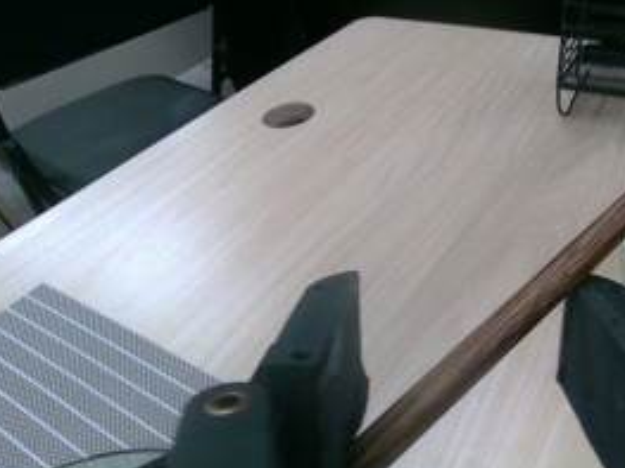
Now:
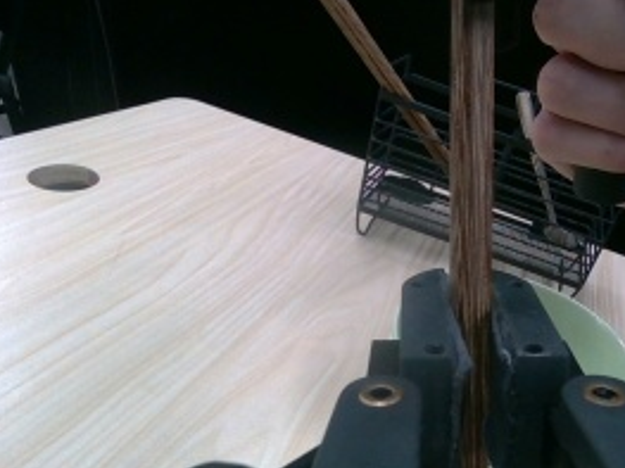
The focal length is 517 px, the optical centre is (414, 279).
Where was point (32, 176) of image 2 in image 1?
[265, 119]
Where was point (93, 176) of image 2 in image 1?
[310, 109]
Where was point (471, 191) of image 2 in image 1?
moved
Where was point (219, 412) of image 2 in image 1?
[458, 298]
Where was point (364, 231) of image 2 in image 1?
[567, 111]
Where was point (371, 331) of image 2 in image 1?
[590, 211]
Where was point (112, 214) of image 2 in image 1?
[332, 139]
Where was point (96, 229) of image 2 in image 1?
[322, 154]
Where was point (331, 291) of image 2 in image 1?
[542, 176]
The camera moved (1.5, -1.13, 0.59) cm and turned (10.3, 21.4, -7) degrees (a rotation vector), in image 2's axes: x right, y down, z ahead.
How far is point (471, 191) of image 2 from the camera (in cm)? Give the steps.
In image 1: it moved, so can't triangulate
Depth by eye ≈ 9.1 cm
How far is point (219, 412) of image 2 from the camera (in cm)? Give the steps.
In image 1: (458, 298)
Lens distortion: small
With the camera's turn undone = (458, 298) rotated by (-10.3, -21.4, 7) degrees = (250, 390)
Shift in x = 250 − 219 = 31 px
Pixels from centre = 250 − 414 = -164 px
Depth = (focal length × move right − pixels from centre × move ahead) ÷ shift = (517 × 1.5 − (-164) × 0.59) ÷ 31 = (775.5 − (-96.76)) ÷ 31 = 872.26 ÷ 31 = 28.1 cm
